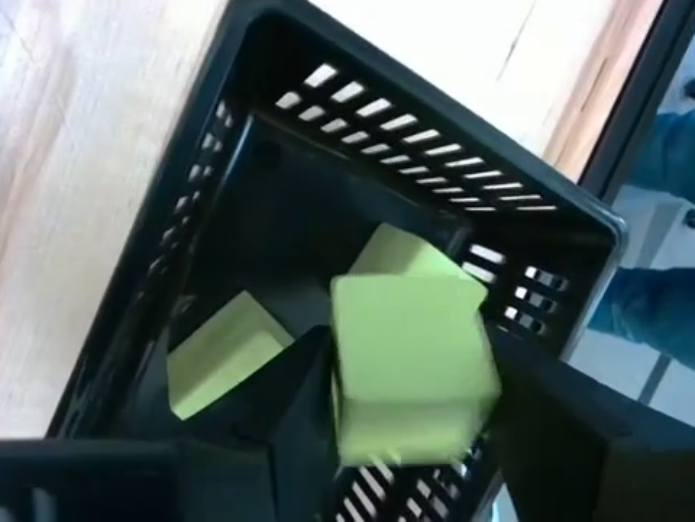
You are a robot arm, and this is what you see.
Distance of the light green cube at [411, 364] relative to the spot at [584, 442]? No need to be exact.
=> about 3 centimeters
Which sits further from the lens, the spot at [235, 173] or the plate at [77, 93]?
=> not in view
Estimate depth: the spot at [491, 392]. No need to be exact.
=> about 9 centimeters
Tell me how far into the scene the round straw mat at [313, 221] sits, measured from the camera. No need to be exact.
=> not found
